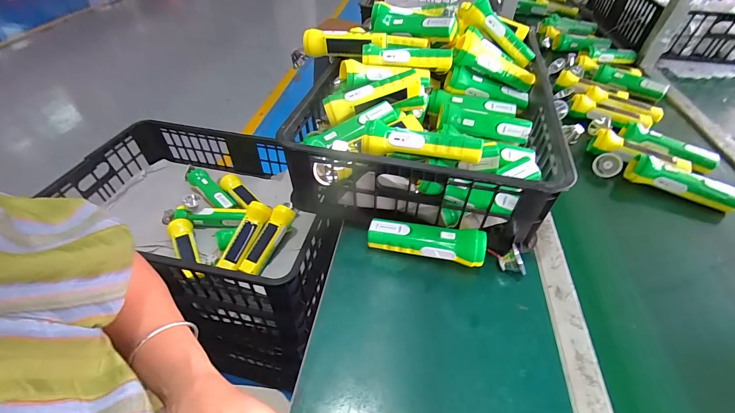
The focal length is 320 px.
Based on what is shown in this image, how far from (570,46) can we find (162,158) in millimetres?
1325

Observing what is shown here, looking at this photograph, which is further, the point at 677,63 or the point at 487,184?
the point at 677,63

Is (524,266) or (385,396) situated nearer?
(385,396)

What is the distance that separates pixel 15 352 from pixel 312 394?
9.84 inches

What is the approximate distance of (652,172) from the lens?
1.890ft

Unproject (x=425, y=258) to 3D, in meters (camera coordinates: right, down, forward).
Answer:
(0.084, 0.076, 0.468)

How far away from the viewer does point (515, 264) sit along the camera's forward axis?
17.67 inches

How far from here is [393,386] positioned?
13.98 inches

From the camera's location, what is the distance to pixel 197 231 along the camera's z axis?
30.81 inches

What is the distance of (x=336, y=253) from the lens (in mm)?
484

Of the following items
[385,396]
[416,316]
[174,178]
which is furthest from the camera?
[174,178]

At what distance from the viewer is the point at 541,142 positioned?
1.726 ft

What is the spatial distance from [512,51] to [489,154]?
33.5 centimetres

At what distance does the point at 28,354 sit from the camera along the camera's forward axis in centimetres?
18.8

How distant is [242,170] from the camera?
3.021 ft

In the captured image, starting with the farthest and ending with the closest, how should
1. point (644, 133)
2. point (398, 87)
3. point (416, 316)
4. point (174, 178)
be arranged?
point (174, 178)
point (644, 133)
point (398, 87)
point (416, 316)

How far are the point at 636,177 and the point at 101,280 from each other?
0.792 m

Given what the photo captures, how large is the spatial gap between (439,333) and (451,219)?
0.166 metres

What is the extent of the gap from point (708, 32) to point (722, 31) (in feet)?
0.115

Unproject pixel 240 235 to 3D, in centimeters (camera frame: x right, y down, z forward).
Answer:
(-27.6, 6.3, 69.7)

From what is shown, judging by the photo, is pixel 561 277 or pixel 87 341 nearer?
pixel 87 341

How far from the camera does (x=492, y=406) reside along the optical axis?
0.344 m

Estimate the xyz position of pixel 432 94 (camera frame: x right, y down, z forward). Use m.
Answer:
(0.127, -0.218, 0.628)
